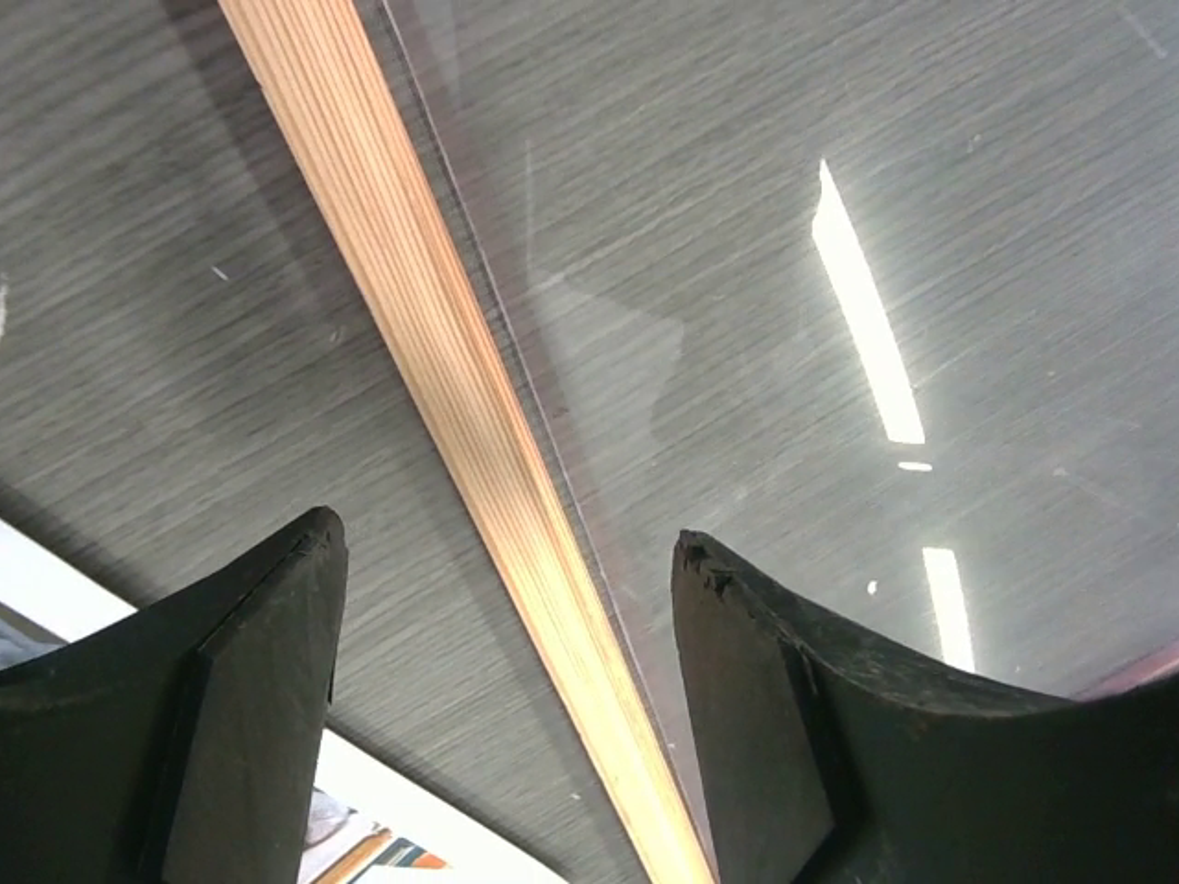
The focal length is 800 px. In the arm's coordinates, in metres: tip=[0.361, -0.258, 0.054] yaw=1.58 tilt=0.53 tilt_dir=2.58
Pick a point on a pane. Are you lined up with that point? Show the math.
Pane: at (887, 240)
Where the gripper would land: (474, 479)
Offset right in the image: about 0.109 m
Offset up in the image: about 0.043 m
Image right, in the arm's axes = (cos(yaw), sin(yaw)) = (cos(1.58), sin(1.58)) = (-0.009, 1.000)
Image up, in the arm's axes = (-sin(yaw), cos(yaw)) = (-1.000, -0.009)
Move = offset right * image right + offset up * image up = 0.109 * (-0.009, 1.000) + 0.043 * (-1.000, -0.009) = (-0.044, 0.109) m
Target = tip + move = (0.361, -0.258) + (-0.044, 0.109) = (0.317, -0.149) m
Distance to move = sqrt((-0.044)^2 + 0.109^2) = 0.118 m
Lined up (within 0.02 m)? 0.118 >= 0.02, so no
